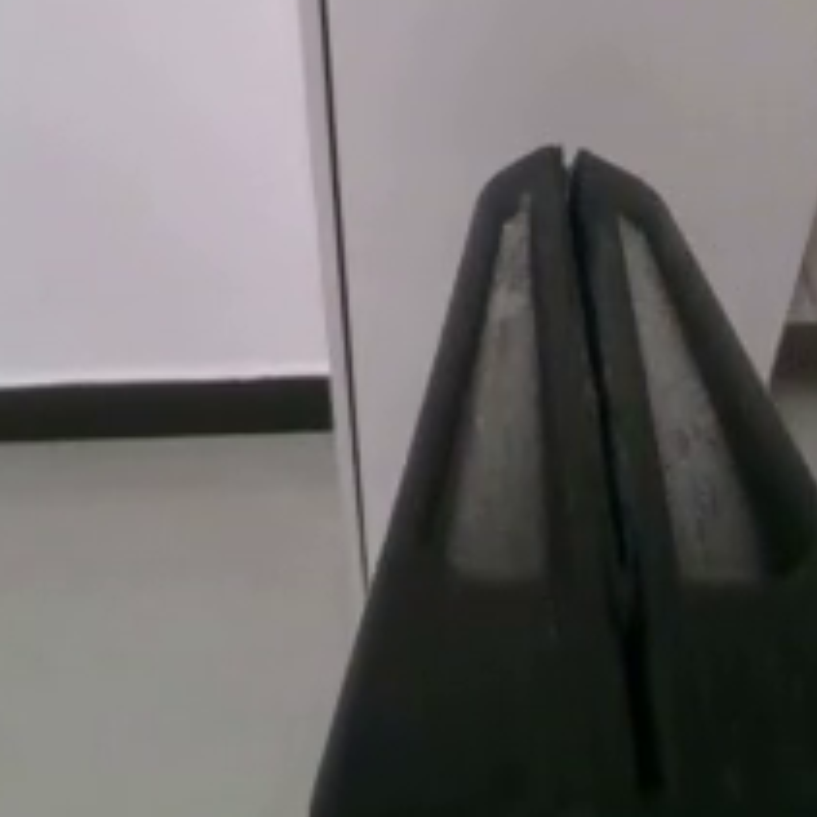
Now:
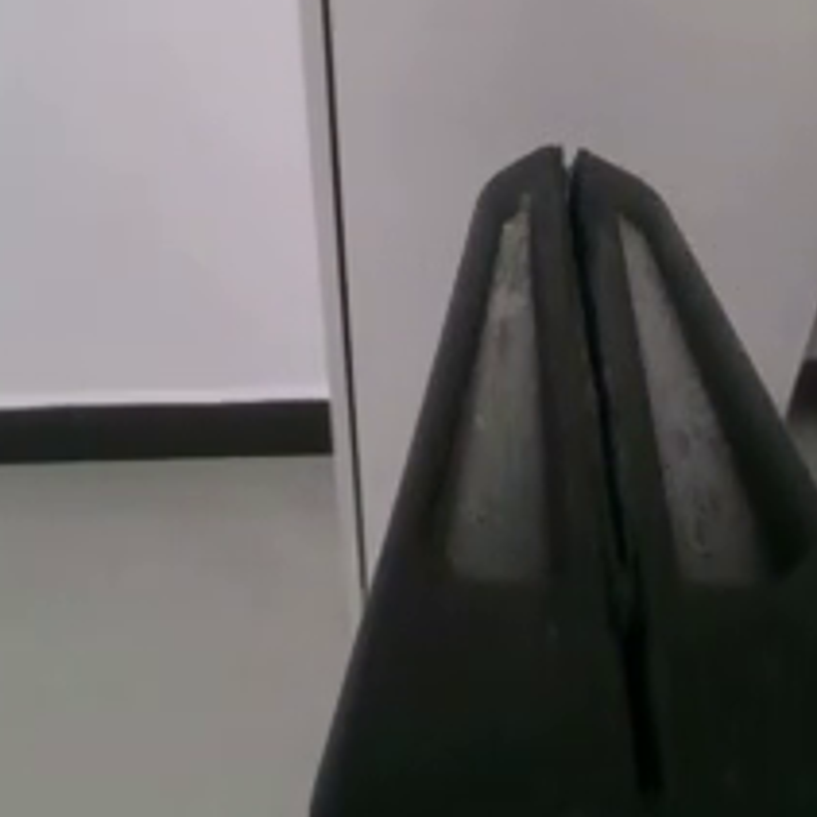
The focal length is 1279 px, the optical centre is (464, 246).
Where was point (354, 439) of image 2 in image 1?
[353, 416]
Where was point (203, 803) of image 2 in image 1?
[209, 768]
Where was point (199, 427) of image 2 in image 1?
[202, 405]
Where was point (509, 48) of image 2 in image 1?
[498, 14]
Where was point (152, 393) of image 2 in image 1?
[156, 371]
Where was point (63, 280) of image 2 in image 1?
[68, 259]
